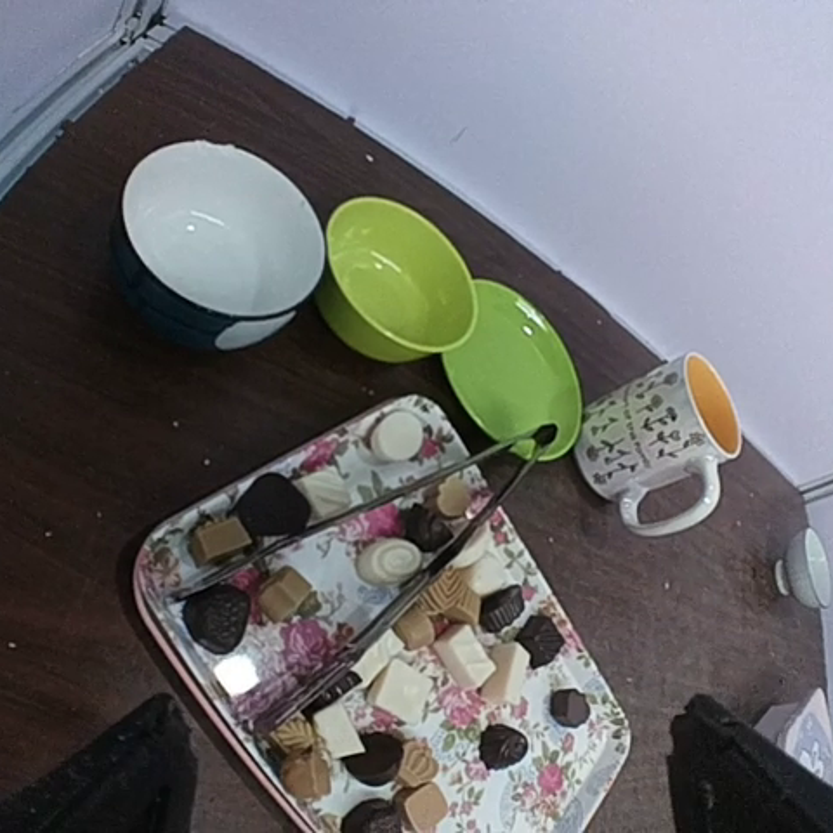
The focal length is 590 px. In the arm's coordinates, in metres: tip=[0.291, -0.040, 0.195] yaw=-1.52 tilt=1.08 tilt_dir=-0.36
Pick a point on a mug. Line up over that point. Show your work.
Mug: pixel (663, 429)
Spot straight below the gripper: (178, 715)
Gap right in the image ~ 0.281 m
Gap up in the image ~ 0.202 m
Image right, in the arm's axes = (cos(yaw), sin(yaw)) = (cos(-1.52), sin(-1.52)) = (0.051, -0.999)
Image up, in the arm's axes = (-sin(yaw), cos(yaw)) = (0.999, 0.051)
Move = gap right * image right + gap up * image up = 0.281 * (0.051, -0.999) + 0.202 * (0.999, 0.051) = (0.216, -0.270) m
Goal = tip + move = (0.291, -0.040) + (0.216, -0.270) = (0.507, -0.310) m
Distance to move = sqrt(0.216**2 + (-0.270)**2) = 0.346 m
Lined up before the move (within 0.02 m)? 0.346 >= 0.02, so no
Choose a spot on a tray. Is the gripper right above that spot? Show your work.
Tray: pixel (552, 790)
Spot straight below the gripper: (178, 715)
Gap right in the image ~ 0.237 m
Gap up in the image ~ -0.040 m
Image right, in the arm's axes = (cos(yaw), sin(yaw)) = (cos(-1.52), sin(-1.52)) = (0.051, -0.999)
Image up, in the arm's axes = (-sin(yaw), cos(yaw)) = (0.999, 0.051)
Move = gap right * image right + gap up * image up = 0.237 * (0.051, -0.999) + (-0.040) * (0.999, 0.051) = (-0.028, -0.239) m
Goal = tip + move = (0.291, -0.040) + (-0.028, -0.239) = (0.263, -0.279) m
Distance to move = sqrt((-0.028)**2 + (-0.239)**2) = 0.241 m
Lined up (within 0.02 m)? 0.241 >= 0.02, so no
